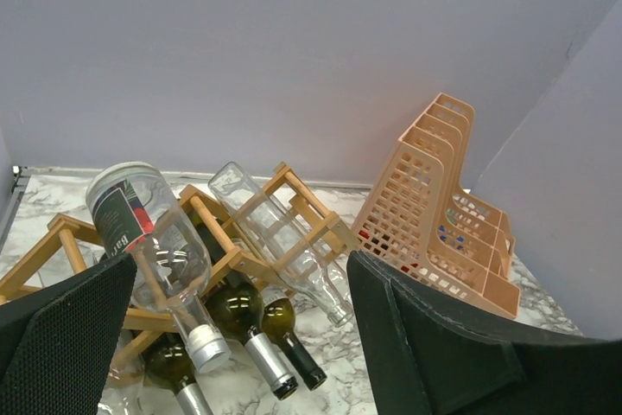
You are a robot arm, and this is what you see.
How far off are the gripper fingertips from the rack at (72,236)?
29.9 cm
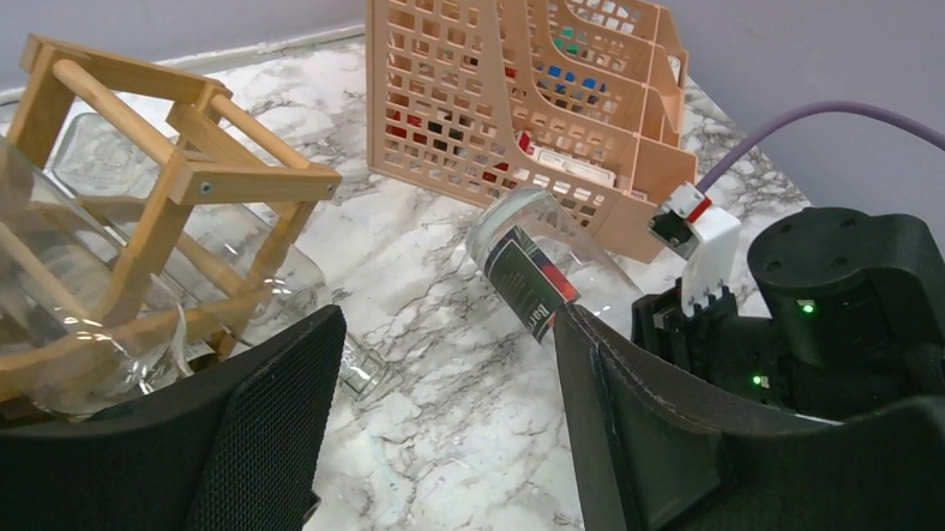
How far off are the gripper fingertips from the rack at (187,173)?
16.5 cm
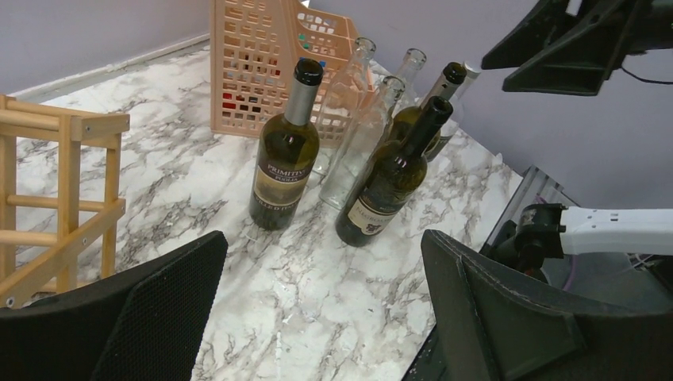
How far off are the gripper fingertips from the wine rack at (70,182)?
27.5 cm
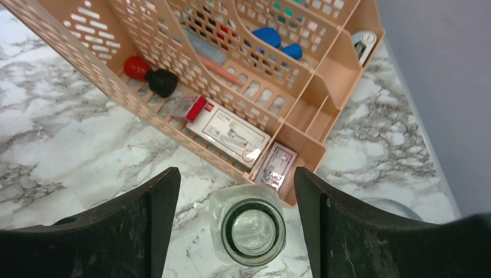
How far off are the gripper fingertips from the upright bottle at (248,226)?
4.1 cm
